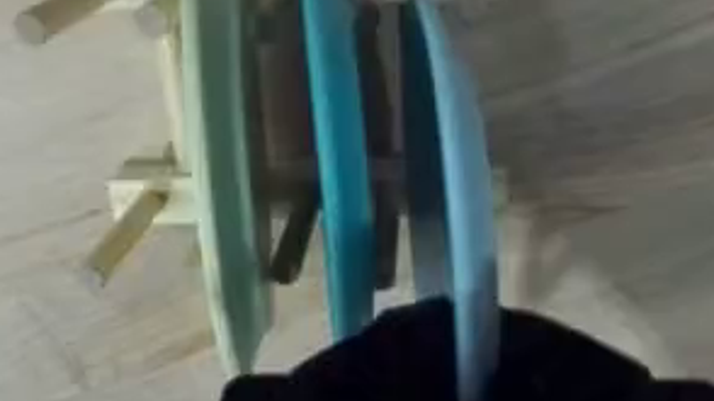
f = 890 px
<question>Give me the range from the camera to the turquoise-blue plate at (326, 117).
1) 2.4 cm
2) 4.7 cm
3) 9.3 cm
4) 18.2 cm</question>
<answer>4) 18.2 cm</answer>
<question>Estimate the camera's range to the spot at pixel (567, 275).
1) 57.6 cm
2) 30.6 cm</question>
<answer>2) 30.6 cm</answer>
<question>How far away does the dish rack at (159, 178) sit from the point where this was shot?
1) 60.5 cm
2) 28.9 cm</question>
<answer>2) 28.9 cm</answer>
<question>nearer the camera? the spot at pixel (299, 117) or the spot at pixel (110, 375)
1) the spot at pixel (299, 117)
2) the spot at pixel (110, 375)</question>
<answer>1) the spot at pixel (299, 117)</answer>
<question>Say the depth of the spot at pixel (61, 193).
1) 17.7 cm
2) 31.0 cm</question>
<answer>2) 31.0 cm</answer>
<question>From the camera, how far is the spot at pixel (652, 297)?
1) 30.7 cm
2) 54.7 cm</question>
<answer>1) 30.7 cm</answer>
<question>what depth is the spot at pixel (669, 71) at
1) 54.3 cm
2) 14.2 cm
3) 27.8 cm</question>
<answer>3) 27.8 cm</answer>
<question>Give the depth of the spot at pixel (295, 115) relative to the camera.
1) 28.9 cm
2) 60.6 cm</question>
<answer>1) 28.9 cm</answer>
